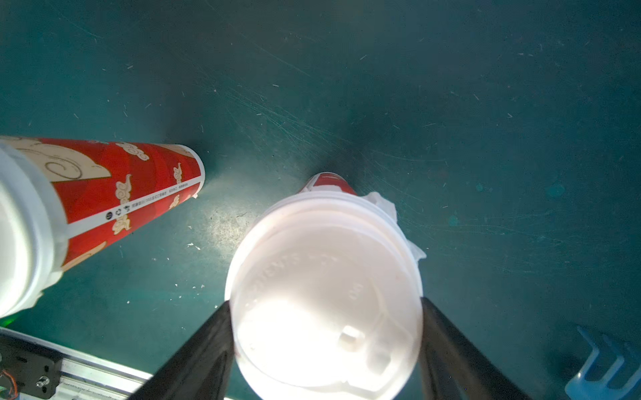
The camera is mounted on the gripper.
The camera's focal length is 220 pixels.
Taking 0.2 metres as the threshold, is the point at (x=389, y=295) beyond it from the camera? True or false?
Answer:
false
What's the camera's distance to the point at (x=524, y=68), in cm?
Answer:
23.7
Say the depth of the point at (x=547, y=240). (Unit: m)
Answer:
0.271
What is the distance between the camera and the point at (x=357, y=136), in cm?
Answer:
25.3
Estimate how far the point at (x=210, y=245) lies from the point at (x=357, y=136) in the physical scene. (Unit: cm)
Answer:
21.7
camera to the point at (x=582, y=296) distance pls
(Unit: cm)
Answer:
28.3
